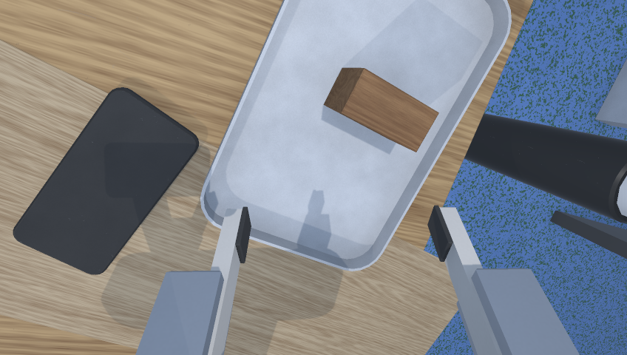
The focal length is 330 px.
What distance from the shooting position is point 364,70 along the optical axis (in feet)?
0.719

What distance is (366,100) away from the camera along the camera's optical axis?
226 millimetres

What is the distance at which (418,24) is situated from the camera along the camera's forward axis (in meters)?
0.269

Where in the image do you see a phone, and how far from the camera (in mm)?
(106,183), 250 mm

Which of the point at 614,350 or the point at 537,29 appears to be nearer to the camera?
the point at 537,29

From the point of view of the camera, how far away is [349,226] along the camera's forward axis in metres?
0.315

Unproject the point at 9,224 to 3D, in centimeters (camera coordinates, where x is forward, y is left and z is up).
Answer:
(25.2, 23.2, -3.6)

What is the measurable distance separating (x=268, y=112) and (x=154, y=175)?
101 millimetres

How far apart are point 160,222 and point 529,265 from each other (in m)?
1.509

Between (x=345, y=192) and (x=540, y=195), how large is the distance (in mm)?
1253

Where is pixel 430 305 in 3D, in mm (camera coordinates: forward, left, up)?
(375, -133, -146)

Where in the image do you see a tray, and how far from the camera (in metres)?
(327, 157), 0.288 metres

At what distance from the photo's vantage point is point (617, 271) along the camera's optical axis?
4.874 ft

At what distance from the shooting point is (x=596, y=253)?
1416 mm

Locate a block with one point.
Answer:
[381, 107]

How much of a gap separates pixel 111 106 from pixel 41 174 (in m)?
0.077

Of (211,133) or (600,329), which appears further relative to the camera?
(600,329)

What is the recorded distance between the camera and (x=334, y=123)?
0.280 metres

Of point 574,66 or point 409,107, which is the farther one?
point 574,66

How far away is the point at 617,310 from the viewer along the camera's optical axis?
157.8cm
